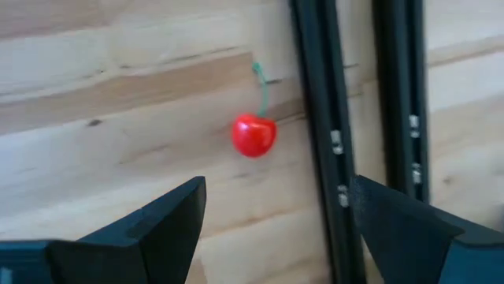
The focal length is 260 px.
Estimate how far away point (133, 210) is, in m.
0.160
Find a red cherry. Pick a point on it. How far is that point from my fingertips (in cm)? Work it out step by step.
Where the fingertips would meet: pixel (280, 187), depth ≈ 10.9 cm
Red cherry: pixel (254, 128), depth ≈ 15.2 cm
Ahead = object depth − fingertip depth = 15.2 − 10.9 = 4.3 cm
Right of the fingertips ≈ -1.1 cm
Down from the fingertips ≈ -2.7 cm
Total distance = √(ahead² + right² + down²) = √(4.3² + (-1.1)² + (-2.7)²) = 5.2 cm
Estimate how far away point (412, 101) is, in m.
0.175
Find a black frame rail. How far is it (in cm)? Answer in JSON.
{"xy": [398, 14], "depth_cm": 15.8}
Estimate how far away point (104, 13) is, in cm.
13.5
